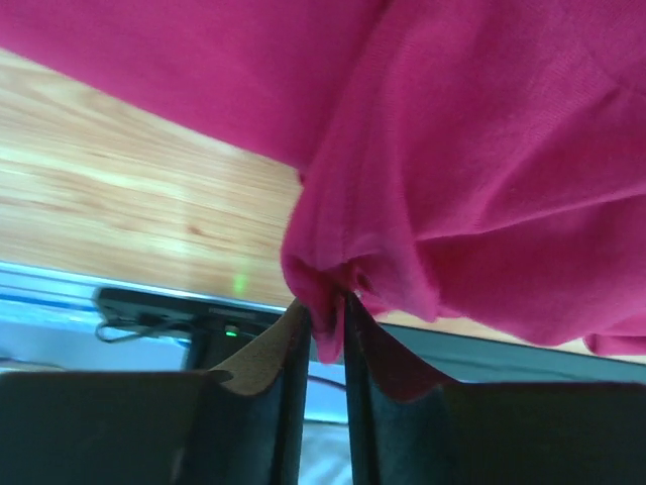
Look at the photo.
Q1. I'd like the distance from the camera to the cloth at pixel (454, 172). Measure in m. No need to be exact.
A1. Looks like 0.13m.

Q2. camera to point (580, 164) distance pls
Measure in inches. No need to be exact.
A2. I'd estimate 5in.

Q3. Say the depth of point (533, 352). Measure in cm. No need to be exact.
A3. About 36cm.

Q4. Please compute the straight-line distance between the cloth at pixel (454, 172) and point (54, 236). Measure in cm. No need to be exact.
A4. They're about 22cm apart.

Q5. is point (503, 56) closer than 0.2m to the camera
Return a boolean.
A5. True

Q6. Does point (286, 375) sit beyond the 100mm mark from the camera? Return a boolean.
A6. False

